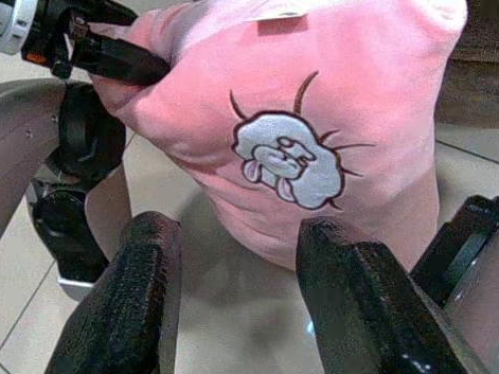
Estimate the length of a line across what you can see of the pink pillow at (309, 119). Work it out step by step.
True size: about 21.7 cm
Edges: (123, 121), (432, 118)
Size in the image = sqrt((432 - 123)^2 + (121 - 118)^2) = 309 px
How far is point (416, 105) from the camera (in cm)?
23.3
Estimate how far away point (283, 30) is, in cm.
23.8
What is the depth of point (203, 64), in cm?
26.8
